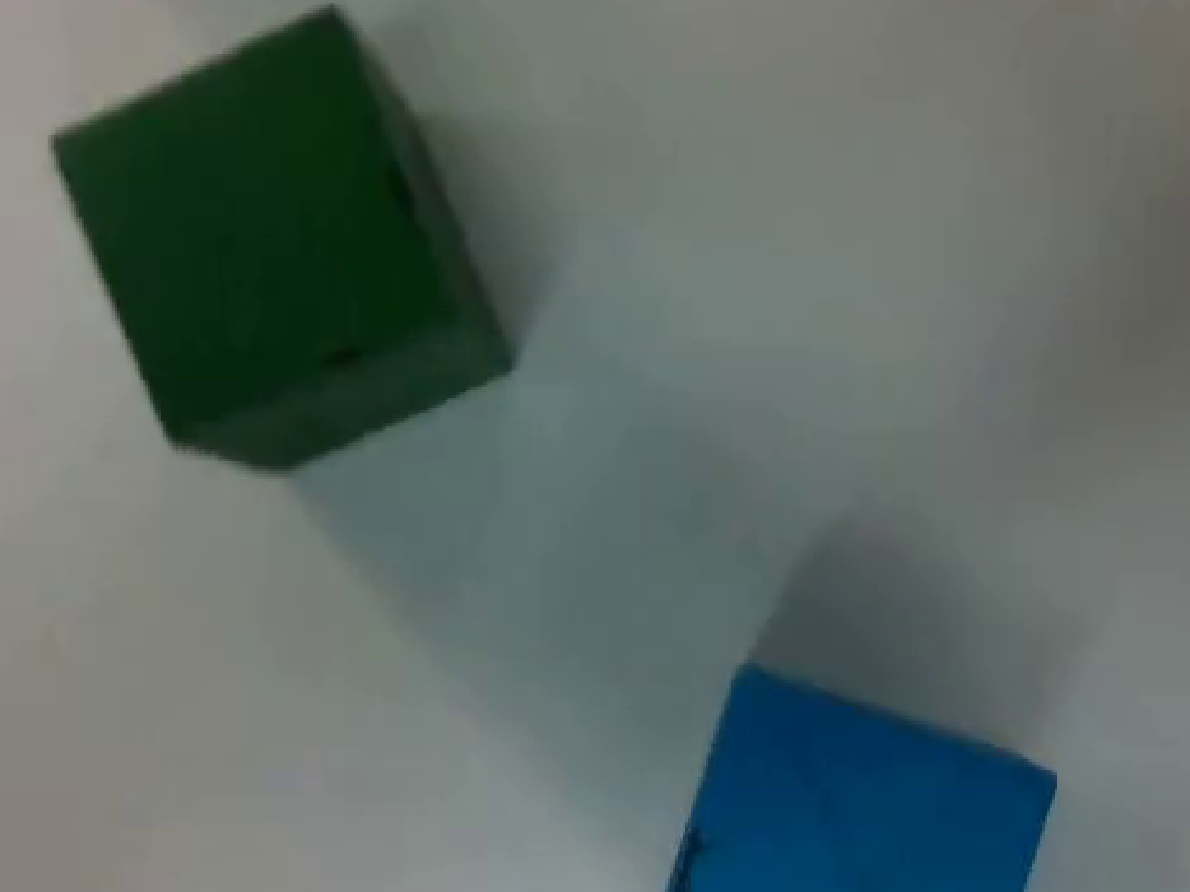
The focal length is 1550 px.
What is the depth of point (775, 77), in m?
0.273
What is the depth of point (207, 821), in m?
0.282
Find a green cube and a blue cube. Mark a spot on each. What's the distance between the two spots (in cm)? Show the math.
Green cube: at (273, 233), depth ≈ 23.2 cm
Blue cube: at (857, 857), depth ≈ 22.3 cm
Gap in the image plane ≈ 12.5 cm
Depth gap = 23.2 - 22.3 = 0.9 cm
Distance = √(gap in the image plane² + depth gap²) = √(12.5² + 0.9²) = 12.5 cm
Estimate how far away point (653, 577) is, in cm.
27.5
